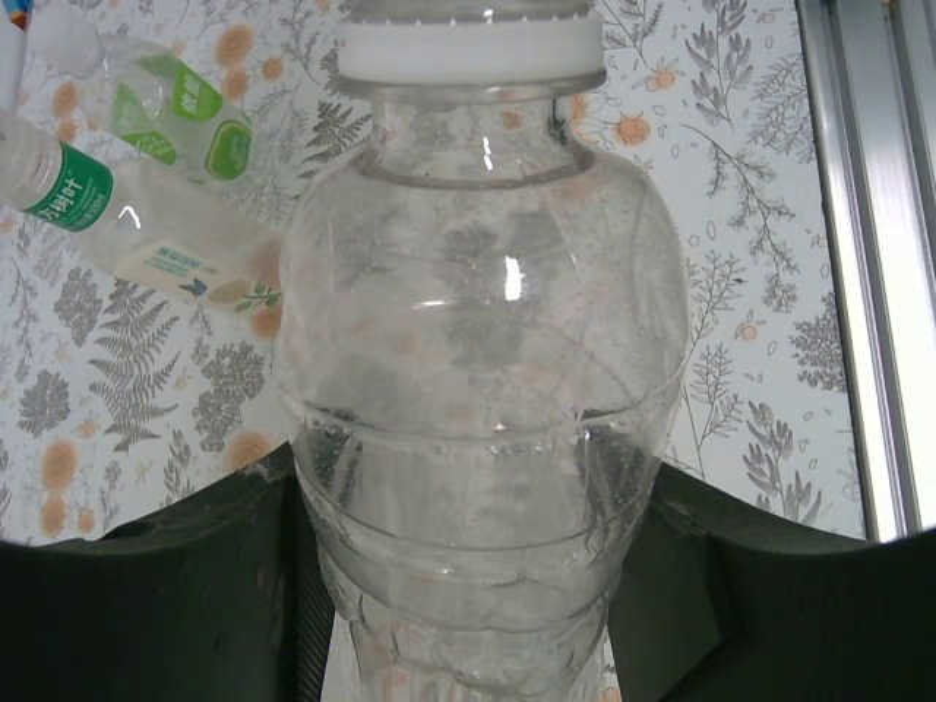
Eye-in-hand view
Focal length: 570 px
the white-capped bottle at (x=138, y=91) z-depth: 0.36 m
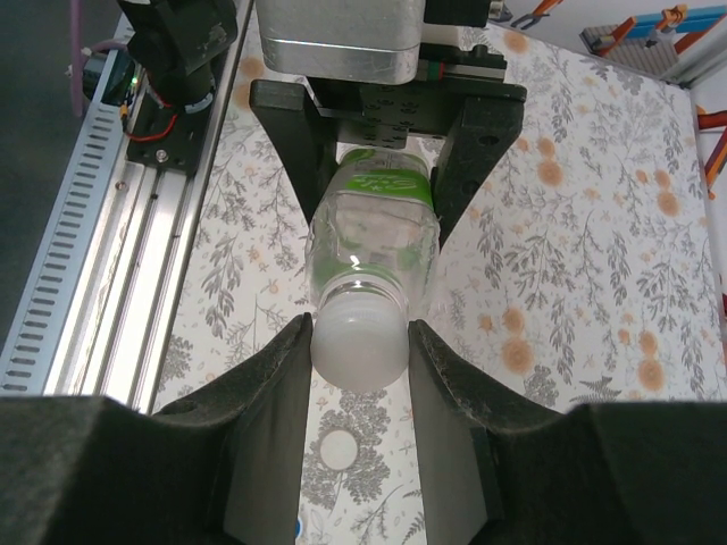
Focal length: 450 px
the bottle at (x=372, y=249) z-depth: 0.18 m
